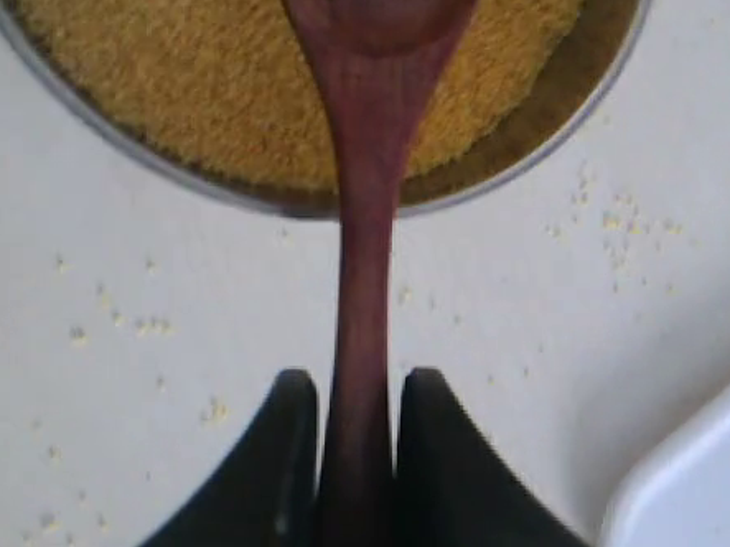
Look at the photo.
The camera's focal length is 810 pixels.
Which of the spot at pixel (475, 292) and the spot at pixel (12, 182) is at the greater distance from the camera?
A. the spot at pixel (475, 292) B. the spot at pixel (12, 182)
A
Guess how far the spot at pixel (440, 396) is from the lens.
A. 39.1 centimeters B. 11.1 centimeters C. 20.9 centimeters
B
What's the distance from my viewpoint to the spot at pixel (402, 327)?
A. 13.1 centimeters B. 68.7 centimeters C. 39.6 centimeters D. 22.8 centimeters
D
